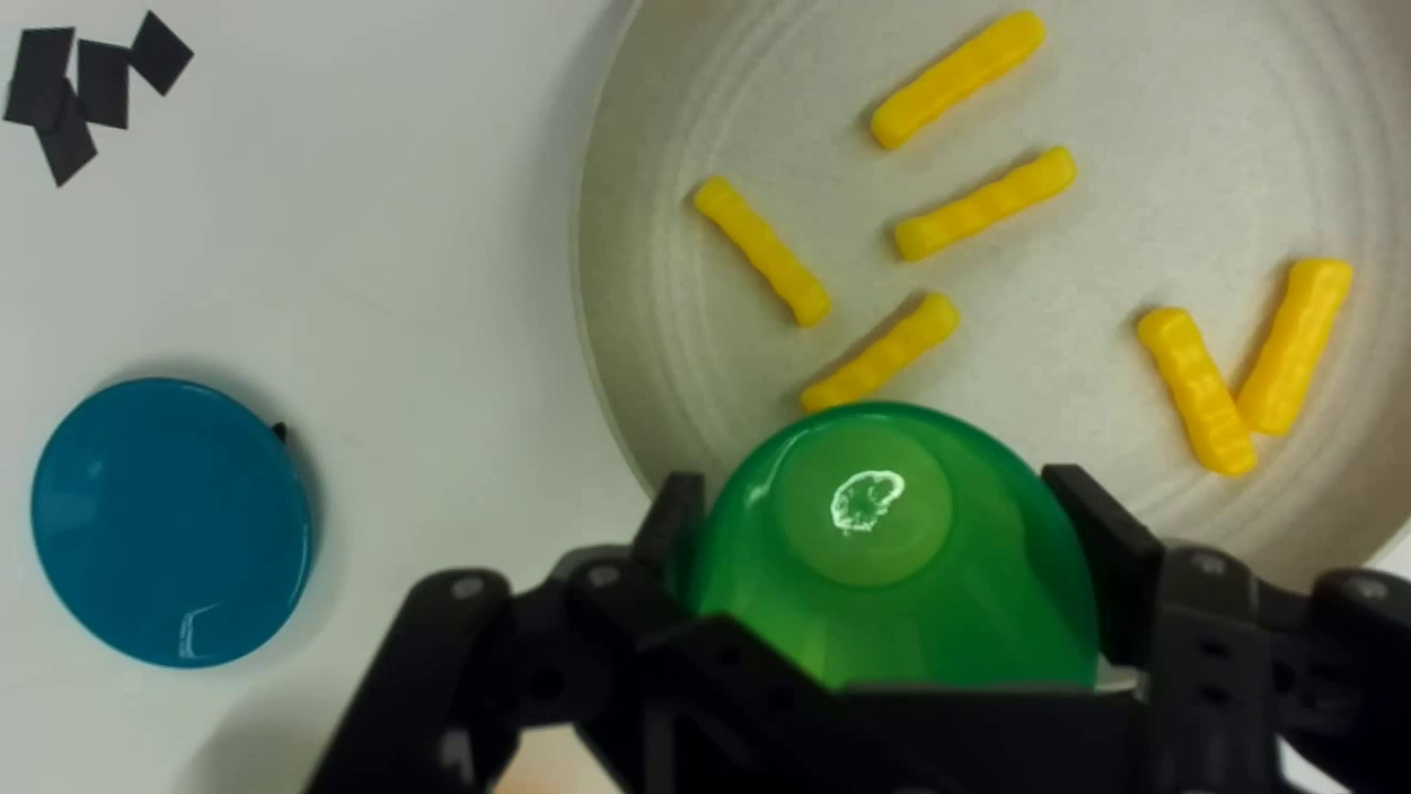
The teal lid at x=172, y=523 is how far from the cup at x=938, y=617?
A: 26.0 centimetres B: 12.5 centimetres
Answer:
A
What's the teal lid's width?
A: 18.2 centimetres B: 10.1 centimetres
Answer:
B
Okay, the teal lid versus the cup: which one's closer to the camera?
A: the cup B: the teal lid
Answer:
A
